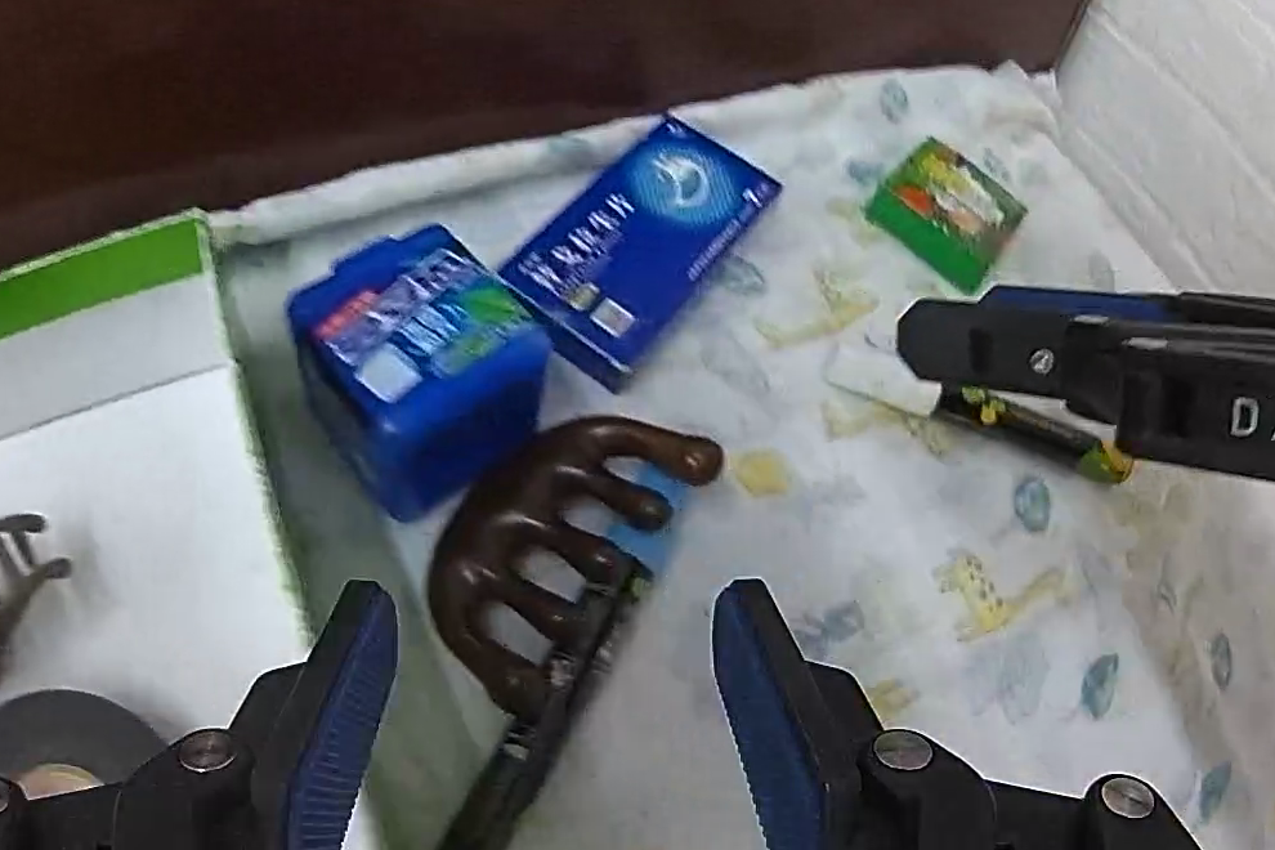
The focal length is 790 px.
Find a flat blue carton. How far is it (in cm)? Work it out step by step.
Pixel: (642, 247)
Edge pixels: (578, 194), (700, 293)
Size in pixels = sqrt((700 - 578)**2 + (293 - 194)**2) = 157 px
Physical size ~ 5.6 cm
Depth = focal length * physical size / size in pixels = 790 * 5.6 / 157 = 28.2 cm
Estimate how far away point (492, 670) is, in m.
0.186
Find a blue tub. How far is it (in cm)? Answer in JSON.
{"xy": [425, 362], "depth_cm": 19.4}
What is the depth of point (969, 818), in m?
0.062
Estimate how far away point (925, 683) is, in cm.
21.4
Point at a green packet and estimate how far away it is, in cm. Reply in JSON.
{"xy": [945, 209], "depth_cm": 30.2}
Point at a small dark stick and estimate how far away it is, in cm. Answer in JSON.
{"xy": [1029, 421], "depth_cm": 25.4}
